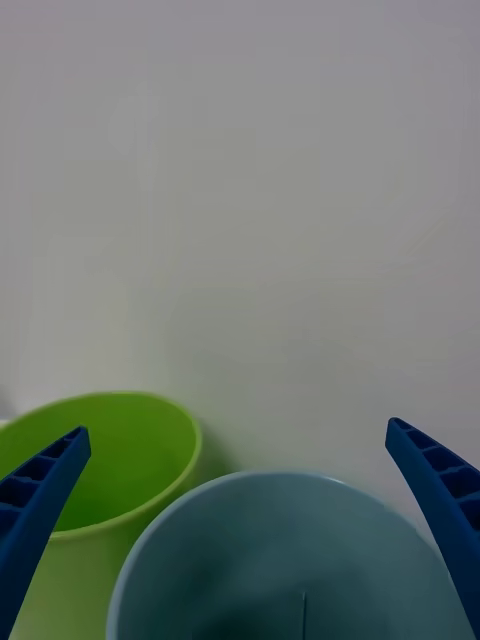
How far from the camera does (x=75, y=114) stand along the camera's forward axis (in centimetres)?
36.4

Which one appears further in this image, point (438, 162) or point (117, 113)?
point (117, 113)

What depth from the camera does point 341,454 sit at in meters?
0.267

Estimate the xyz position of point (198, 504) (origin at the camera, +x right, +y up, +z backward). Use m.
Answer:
(-0.024, -0.114, -0.244)

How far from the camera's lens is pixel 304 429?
0.920 ft

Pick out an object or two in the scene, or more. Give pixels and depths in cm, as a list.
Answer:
- light blue bin (281,561): 27.1 cm

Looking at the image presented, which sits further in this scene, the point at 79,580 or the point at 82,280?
the point at 82,280

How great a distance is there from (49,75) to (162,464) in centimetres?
38.7

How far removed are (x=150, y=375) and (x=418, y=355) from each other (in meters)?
0.258

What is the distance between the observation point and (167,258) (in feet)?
1.081

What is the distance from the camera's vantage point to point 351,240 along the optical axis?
0.223m

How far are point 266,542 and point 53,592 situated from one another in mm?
135

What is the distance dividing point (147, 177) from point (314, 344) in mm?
193

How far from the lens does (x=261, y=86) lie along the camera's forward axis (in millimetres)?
234

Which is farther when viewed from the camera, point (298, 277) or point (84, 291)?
point (84, 291)

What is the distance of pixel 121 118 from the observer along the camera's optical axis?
0.323m

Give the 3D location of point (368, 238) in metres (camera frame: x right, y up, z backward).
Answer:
(0.073, 0.046, -0.216)

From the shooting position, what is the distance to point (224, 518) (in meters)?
0.256
